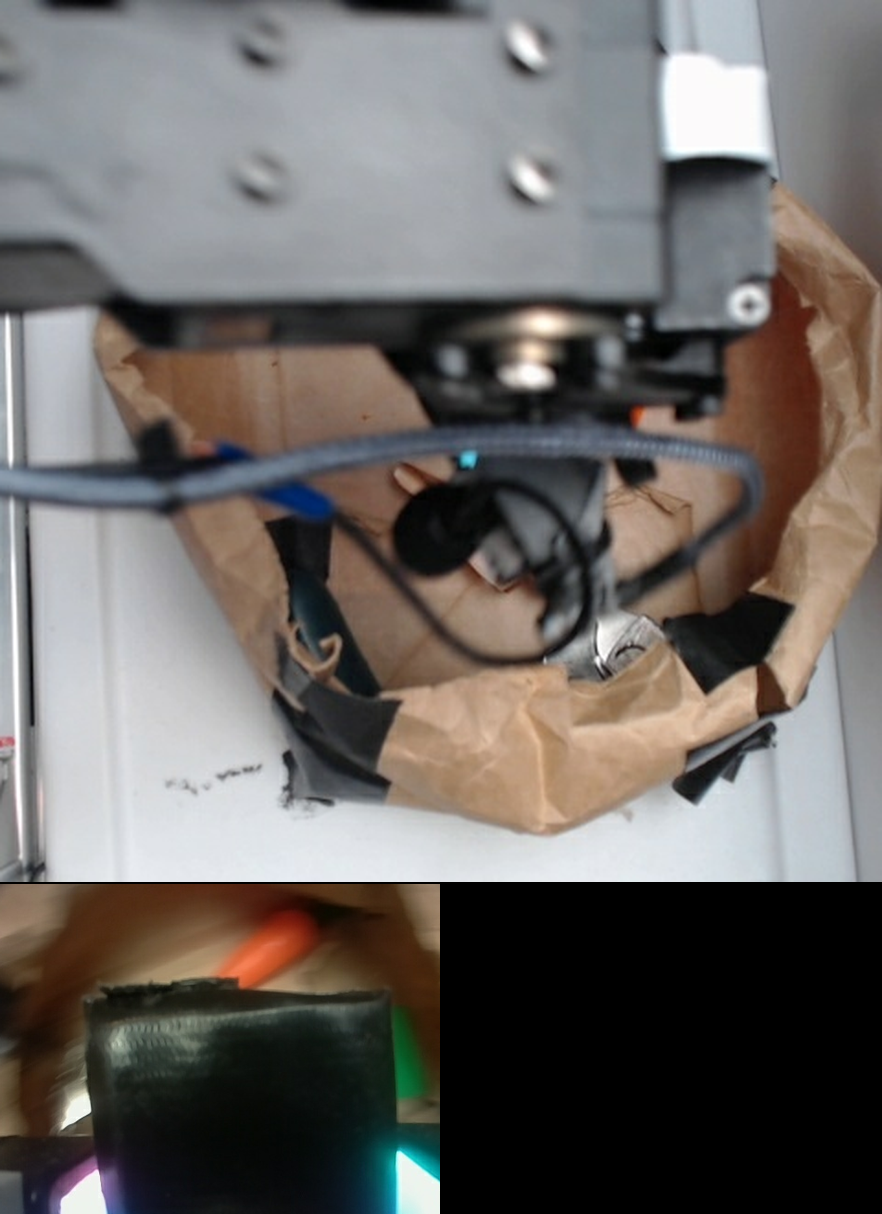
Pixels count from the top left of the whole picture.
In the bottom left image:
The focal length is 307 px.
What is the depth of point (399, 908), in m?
0.12
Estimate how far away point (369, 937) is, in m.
0.20
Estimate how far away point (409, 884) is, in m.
0.10
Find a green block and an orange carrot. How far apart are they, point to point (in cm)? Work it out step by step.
Green block: at (409, 1061), depth ≈ 19.9 cm
Orange carrot: at (268, 950), depth ≈ 19.1 cm
Difference across the image ≈ 11.8 cm
Depth difference = 19.9 - 19.1 = 0.8 cm
Straight-line distance = sqrt(difference across the image^2 + depth difference^2) = sqrt(11.8^2 + 0.8^2) = 11.8 cm
